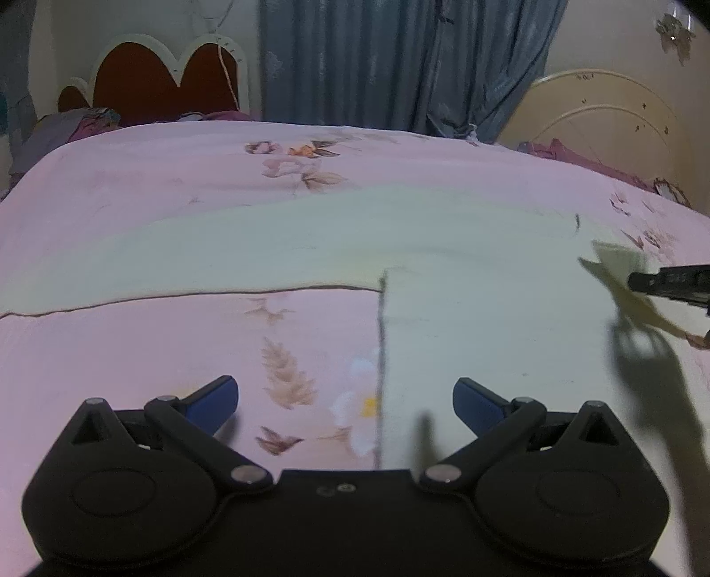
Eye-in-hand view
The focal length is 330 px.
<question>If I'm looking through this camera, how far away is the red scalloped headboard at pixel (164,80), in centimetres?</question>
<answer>121.1 cm</answer>
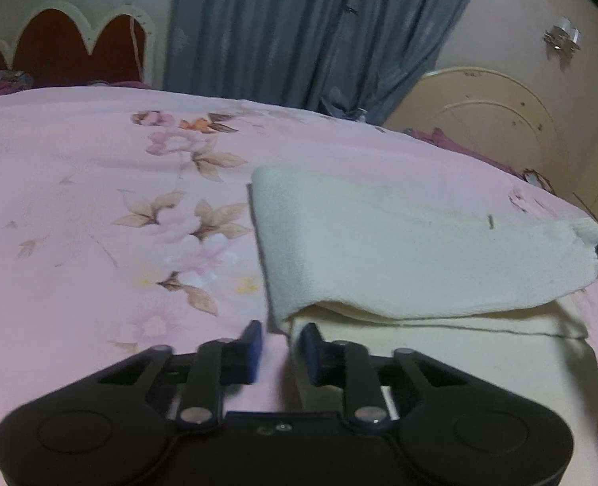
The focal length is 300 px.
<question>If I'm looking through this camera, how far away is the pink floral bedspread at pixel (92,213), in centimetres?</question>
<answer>17.5 cm</answer>
